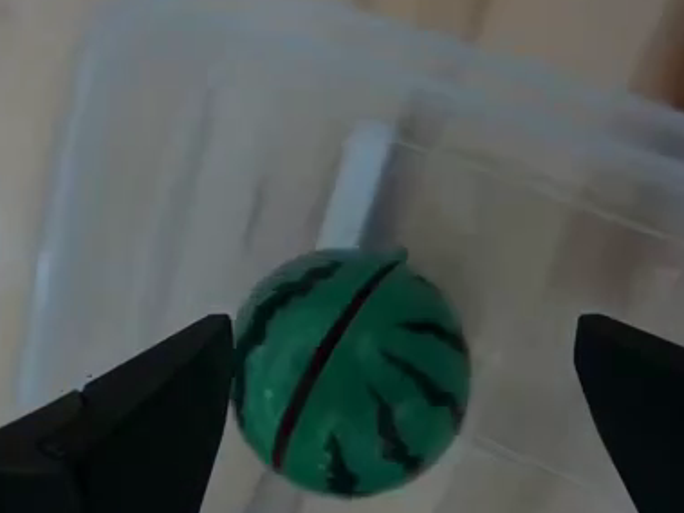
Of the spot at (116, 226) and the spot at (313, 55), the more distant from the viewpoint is the spot at (116, 226).
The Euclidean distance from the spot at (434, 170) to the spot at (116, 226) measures 4 in.
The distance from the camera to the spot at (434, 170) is 7 in.
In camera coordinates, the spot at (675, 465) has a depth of 3 in.
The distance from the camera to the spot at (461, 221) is 7 in.
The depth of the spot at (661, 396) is 3 in.
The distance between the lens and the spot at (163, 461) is 3 in.
